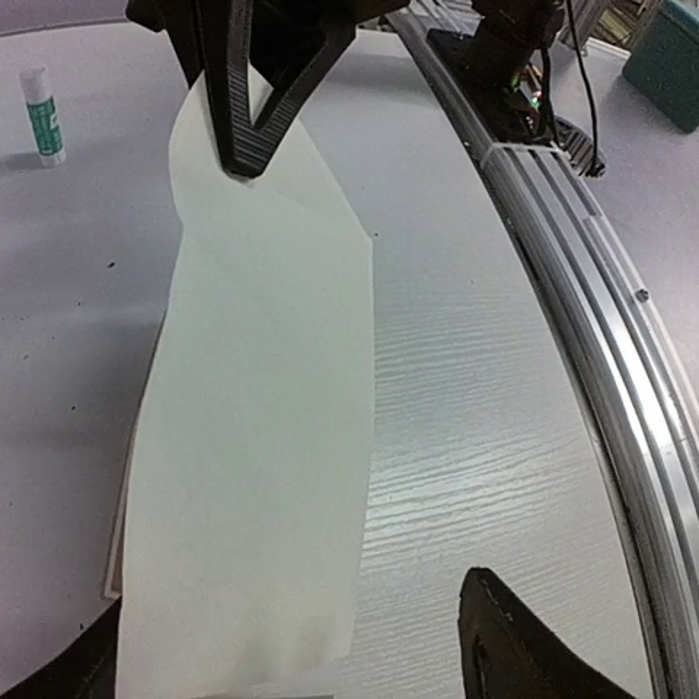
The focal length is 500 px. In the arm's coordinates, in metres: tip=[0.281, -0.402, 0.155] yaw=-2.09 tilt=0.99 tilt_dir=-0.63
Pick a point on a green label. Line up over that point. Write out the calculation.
Green label: at (42, 115)
Where the gripper would land: (271, 604)
Error right in the image ≈ -0.180 m
Error up in the image ≈ 0.271 m
Image right, in the arm's axes = (cos(yaw), sin(yaw)) = (cos(-2.09), sin(-2.09)) = (-0.496, -0.868)
Image up, in the arm's axes = (-sin(yaw), cos(yaw)) = (0.868, -0.496)
Move = error right · image right + error up · image up = -0.180 · (-0.496, -0.868) + 0.271 · (0.868, -0.496) = (0.325, 0.022) m
Goal = tip + move = (0.281, -0.402) + (0.325, 0.022) = (0.606, -0.380) m
Length of the move = √(0.325² + 0.022²) = 0.326 m
Already lined up (within 0.02 m)? 0.326 ≥ 0.02, so no
